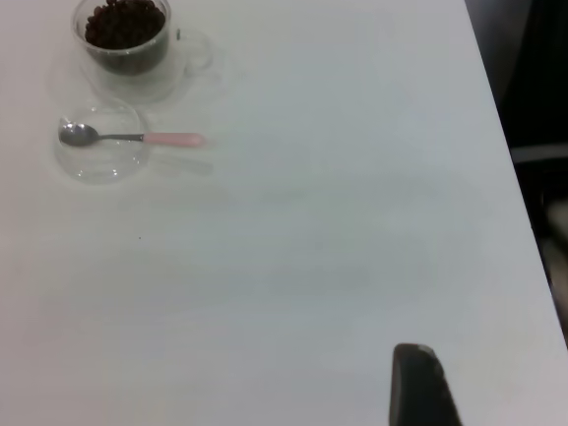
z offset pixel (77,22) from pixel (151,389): 0.094 meters.
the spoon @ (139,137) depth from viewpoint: 0.560 meters.
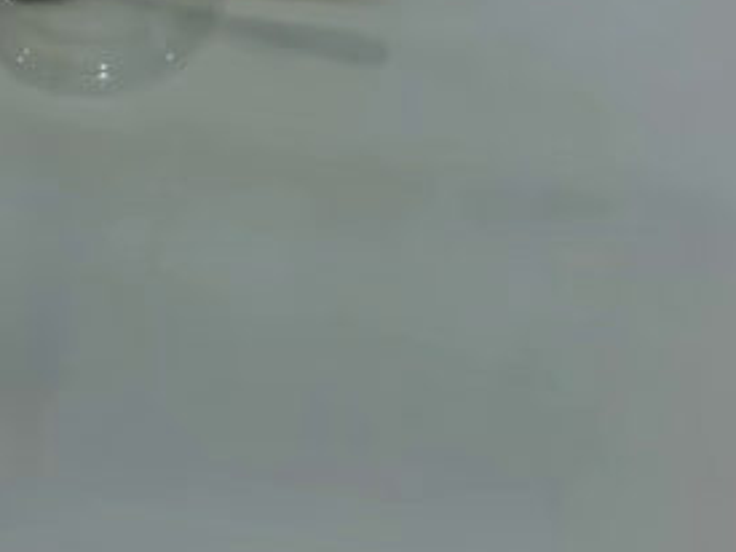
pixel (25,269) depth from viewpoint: 0.515 meters.
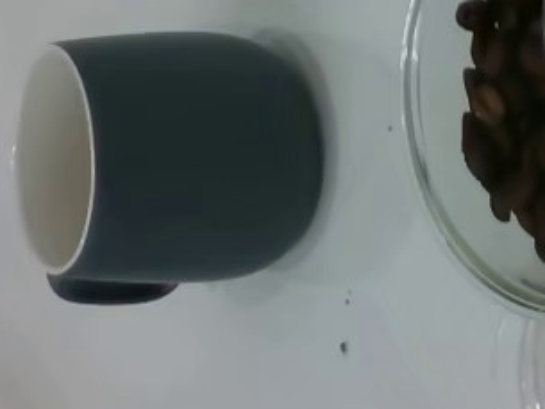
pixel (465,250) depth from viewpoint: 0.221 meters.
